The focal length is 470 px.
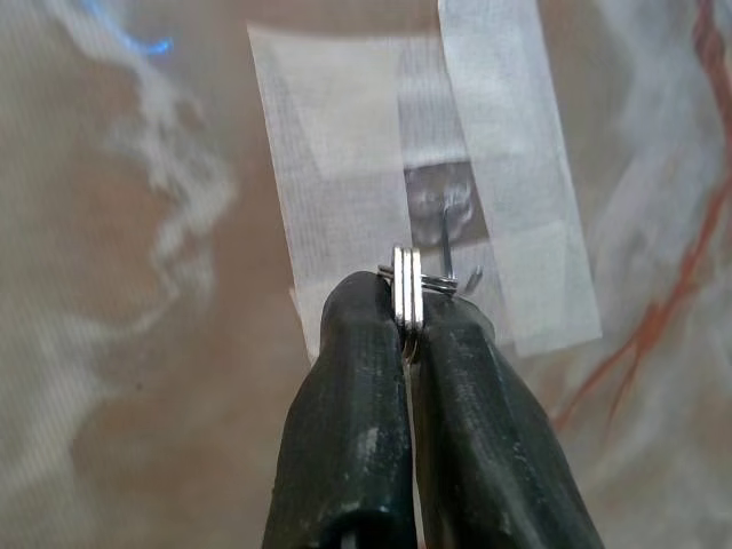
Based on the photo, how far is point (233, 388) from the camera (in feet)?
0.406

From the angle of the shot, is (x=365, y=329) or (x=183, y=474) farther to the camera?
(x=183, y=474)

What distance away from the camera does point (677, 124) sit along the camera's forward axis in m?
0.162

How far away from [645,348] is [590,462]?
4.7cm

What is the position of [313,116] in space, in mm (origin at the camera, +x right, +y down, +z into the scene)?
(-15, -40, 122)

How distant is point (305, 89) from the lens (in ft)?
0.395

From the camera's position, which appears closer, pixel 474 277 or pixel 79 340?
pixel 79 340

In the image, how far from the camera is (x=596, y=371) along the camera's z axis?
0.164m

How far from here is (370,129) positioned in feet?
0.416

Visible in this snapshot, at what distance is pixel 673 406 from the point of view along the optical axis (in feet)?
0.586

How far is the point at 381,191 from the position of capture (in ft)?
0.426

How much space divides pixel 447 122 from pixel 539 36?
0.135ft

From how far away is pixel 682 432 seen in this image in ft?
0.598

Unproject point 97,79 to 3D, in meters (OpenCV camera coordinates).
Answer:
(-0.063, -0.043, 0.106)

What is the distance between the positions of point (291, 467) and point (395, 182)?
3.48 inches

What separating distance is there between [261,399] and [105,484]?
0.141 ft

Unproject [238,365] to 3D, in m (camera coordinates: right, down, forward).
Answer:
(-0.035, 0.026, 0.124)

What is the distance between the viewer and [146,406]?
0.385 ft

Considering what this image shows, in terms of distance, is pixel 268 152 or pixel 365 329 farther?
pixel 268 152

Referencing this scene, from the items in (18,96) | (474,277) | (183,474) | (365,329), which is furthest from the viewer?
(474,277)

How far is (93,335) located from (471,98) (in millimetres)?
120

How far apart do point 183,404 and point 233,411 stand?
0.013 m

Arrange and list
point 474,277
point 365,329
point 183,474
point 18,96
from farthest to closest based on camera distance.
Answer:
1. point 474,277
2. point 183,474
3. point 18,96
4. point 365,329
